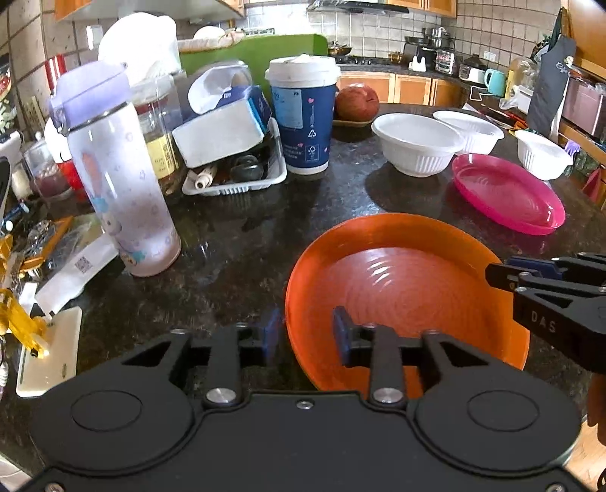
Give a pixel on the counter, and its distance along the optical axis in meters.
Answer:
(234,242), 0.276 meters

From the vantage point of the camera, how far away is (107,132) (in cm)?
15.3

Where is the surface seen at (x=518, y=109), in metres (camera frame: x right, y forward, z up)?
(1.507, 1.405, 0.980)

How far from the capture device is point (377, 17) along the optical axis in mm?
2211

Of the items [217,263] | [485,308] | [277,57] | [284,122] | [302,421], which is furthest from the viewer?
[277,57]

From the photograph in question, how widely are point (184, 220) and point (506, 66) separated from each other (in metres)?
2.717

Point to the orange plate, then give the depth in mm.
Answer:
[398, 279], 215 mm

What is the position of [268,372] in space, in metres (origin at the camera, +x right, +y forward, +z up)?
(-0.026, 0.178, -0.085)

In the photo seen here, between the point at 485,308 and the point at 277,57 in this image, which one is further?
the point at 277,57

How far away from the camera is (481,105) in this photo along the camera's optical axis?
5.940 ft

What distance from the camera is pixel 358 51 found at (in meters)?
2.520

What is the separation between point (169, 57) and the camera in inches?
11.96

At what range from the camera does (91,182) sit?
0.550ft

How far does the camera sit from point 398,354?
3.14 inches

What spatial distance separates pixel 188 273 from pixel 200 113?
189mm

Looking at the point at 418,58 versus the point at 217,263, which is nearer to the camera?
the point at 217,263

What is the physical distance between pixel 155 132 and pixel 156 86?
2.19 inches

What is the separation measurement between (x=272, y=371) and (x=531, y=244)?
12.35 inches

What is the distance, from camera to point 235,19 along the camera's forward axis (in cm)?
201.5
